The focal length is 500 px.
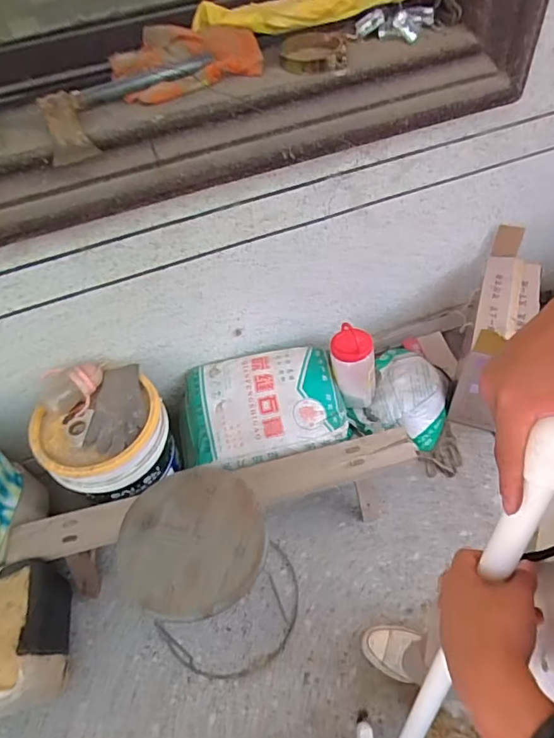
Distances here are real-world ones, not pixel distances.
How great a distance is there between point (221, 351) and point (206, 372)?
0.243 feet

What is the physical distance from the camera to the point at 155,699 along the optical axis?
1.115 metres

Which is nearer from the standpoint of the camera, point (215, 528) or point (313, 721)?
point (215, 528)

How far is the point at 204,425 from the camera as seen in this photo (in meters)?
1.300

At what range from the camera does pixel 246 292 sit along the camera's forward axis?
1.257 metres

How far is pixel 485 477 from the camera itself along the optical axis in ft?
4.528

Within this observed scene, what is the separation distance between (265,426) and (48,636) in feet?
2.158

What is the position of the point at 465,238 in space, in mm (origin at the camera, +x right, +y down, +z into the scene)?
(536, -370, 1412)

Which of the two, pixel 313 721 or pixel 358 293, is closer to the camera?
pixel 313 721

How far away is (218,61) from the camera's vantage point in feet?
2.924

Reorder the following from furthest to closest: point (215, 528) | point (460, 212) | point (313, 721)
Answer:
point (460, 212)
point (313, 721)
point (215, 528)

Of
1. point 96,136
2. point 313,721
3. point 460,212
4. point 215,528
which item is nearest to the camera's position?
point 96,136

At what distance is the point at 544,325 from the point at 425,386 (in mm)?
1094

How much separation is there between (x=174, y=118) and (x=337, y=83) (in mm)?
295

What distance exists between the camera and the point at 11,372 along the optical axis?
3.835 feet

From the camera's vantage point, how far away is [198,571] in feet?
2.830

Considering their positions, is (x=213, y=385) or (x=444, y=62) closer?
(x=444, y=62)

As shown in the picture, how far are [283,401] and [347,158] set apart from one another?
23.32 inches

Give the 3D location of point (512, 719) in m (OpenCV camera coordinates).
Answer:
(0.146, 0.218, 0.309)

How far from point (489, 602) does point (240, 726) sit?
0.949 meters

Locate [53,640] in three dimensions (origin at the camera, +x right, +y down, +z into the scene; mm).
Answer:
(-479, 581, 1065)

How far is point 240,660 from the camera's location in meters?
1.141

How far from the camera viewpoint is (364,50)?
2.956 feet
